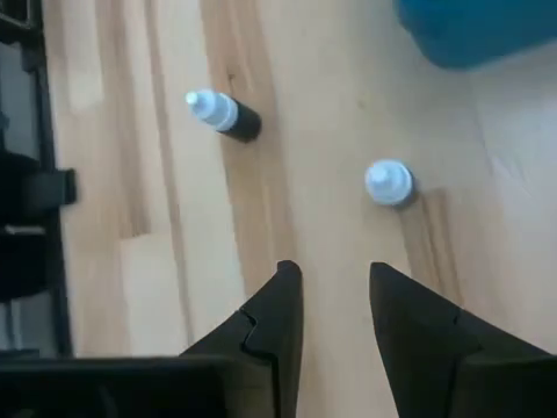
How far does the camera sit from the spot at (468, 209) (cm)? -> around 16.4 centimeters
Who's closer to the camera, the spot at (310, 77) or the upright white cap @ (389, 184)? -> the upright white cap @ (389, 184)
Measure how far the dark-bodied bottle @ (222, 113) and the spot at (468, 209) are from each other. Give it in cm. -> around 12.2 centimeters
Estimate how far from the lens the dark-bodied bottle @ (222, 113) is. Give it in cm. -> around 18.3 centimeters
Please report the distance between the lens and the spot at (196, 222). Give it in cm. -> around 22.9 centimeters
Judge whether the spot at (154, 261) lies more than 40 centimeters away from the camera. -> no
